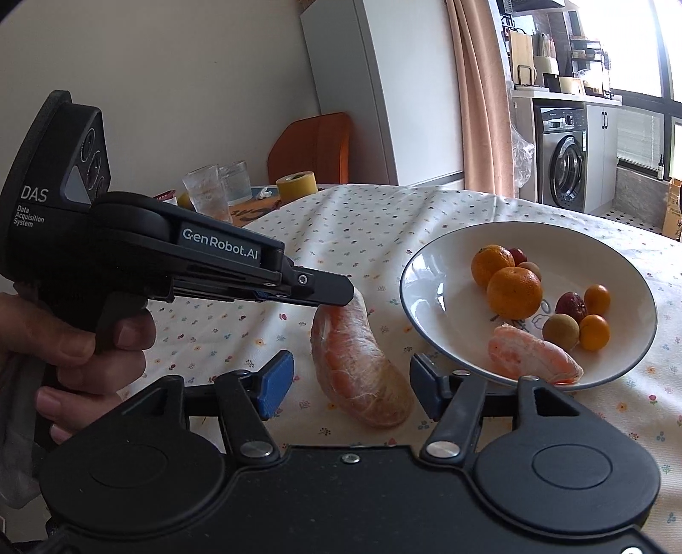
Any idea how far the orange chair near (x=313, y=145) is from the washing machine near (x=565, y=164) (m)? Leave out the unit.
1.386

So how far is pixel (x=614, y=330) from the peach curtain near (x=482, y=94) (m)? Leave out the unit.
1.149

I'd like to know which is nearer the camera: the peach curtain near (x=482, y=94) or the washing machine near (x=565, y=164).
peach curtain

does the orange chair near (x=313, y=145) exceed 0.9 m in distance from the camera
yep

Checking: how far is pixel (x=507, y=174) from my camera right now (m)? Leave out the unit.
1.167

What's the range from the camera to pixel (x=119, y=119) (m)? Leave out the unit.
0.962

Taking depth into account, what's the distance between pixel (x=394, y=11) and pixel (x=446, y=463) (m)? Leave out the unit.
1.212

